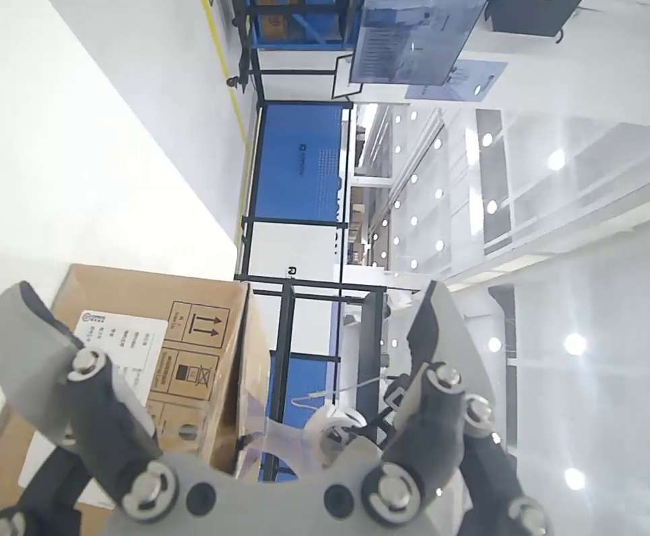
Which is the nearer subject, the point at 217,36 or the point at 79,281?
the point at 79,281

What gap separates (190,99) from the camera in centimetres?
188.5

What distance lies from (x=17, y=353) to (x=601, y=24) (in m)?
4.873

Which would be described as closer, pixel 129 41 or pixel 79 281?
pixel 79 281

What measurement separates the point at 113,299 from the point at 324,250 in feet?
10.622

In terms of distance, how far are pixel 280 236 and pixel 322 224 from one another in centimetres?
46.6

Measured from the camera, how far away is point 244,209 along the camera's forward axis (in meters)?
3.438

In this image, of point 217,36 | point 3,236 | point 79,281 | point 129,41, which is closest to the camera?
point 3,236

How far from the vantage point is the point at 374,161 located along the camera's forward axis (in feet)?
19.017

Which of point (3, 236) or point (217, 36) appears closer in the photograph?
point (3, 236)

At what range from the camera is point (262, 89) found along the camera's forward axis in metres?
3.601

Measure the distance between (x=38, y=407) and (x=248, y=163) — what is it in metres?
3.686

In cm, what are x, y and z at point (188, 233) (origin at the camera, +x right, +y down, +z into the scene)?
(-22.8, -5.9, 51.6)

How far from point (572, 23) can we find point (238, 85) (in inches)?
129.65

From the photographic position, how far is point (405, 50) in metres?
2.533

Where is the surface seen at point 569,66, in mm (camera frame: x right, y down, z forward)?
(2340, -1927, 3282)

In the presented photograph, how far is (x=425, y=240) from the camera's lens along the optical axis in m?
6.233

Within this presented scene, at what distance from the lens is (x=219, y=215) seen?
2.646 metres

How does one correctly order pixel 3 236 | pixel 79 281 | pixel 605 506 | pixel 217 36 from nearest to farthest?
pixel 3 236 < pixel 79 281 < pixel 217 36 < pixel 605 506

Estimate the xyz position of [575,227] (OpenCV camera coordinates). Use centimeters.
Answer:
(347.8, -56.7, 491.1)

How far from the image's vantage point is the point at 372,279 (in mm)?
5648

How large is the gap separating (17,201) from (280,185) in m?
3.515

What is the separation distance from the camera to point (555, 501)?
4.738 metres
